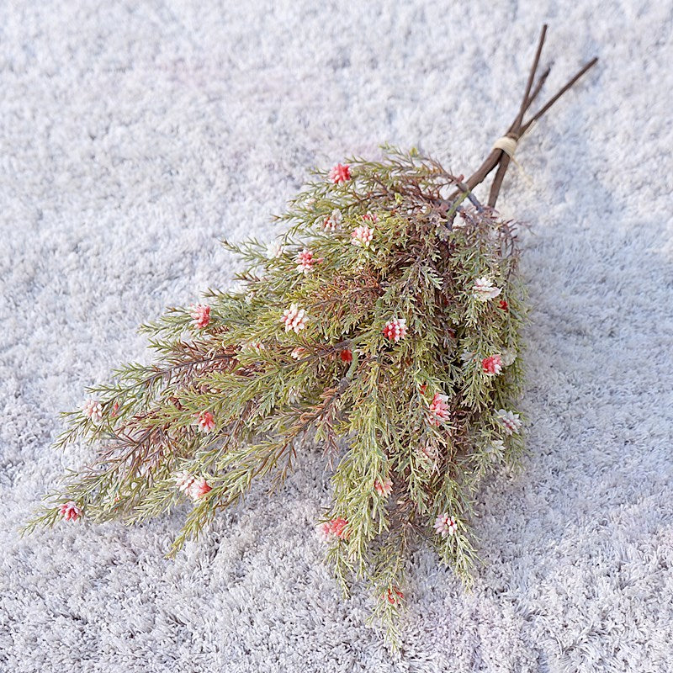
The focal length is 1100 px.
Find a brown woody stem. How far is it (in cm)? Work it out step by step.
Pixel: (519, 125)
Edges: (455, 196), (593, 58)
Span in the image = sqrt((593 - 455)^2 + (196 - 58)^2) = 195 px
Actual span ≈ 10.7 cm
Distance from the camera = focal length * actual span / span in the image = 1100 * 10.7 / 195 = 60.4 cm
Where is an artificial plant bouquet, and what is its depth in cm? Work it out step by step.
Pixel: (334, 372)
Edges: (27, 527), (595, 60)
Span in the image = sqrt((595 - 27)^2 + (527 - 60)^2) = 735 px
Actual span ≈ 33.0 cm
Distance from the camera = focal length * actual span / span in the image = 1100 * 33.0 / 735 = 49.4 cm
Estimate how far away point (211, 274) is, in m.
0.61
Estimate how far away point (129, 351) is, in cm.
57.8
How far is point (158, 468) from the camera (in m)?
0.50
